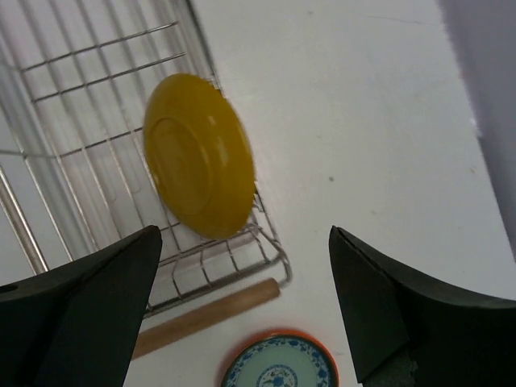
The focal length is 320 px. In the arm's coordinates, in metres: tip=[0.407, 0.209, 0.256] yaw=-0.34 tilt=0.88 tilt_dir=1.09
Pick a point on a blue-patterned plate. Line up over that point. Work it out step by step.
Blue-patterned plate: at (282, 360)
Where the gripper would land: (228, 216)
Offset right in the picture ≈ 0.080 m
Offset up in the picture ≈ -0.193 m
Picture right, in the arm's axes = (cos(yaw), sin(yaw)) = (cos(-0.34), sin(-0.34)) = (0.943, -0.333)
Picture up, in the arm's axes = (-sin(yaw), cos(yaw)) = (0.333, 0.943)
Move = offset right × picture right + offset up × picture up = 0.080 × (0.943, -0.333) + (-0.193) × (0.333, 0.943) = (0.011, -0.209) m
New position = tip + move = (0.407, 0.209) + (0.011, -0.209) = (0.418, 0.000) m
Distance to move = √(0.011² + (-0.209)²) = 0.209 m
Lined up before moving (within 0.02 m)? 0.209 ≥ 0.02, so no
